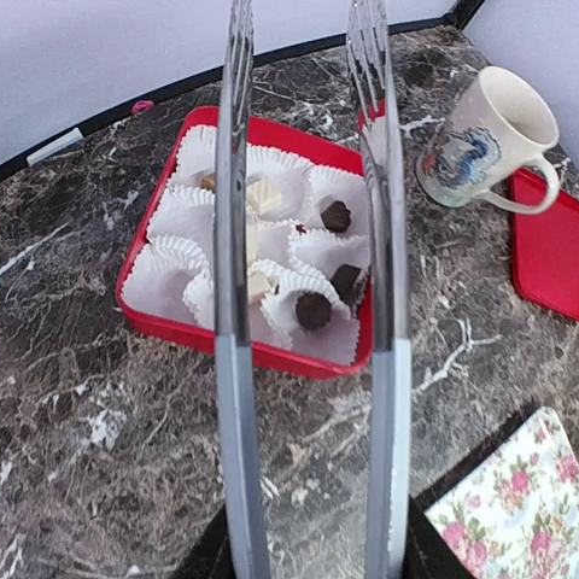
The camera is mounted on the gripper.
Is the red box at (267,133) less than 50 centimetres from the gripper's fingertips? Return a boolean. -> true
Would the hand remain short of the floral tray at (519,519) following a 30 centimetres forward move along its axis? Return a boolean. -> false
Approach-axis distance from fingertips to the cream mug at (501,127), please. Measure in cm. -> around 26.8 centimetres
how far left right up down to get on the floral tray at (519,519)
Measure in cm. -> right by 20.8 centimetres; down by 26.0 centimetres
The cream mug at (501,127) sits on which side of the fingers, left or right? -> right
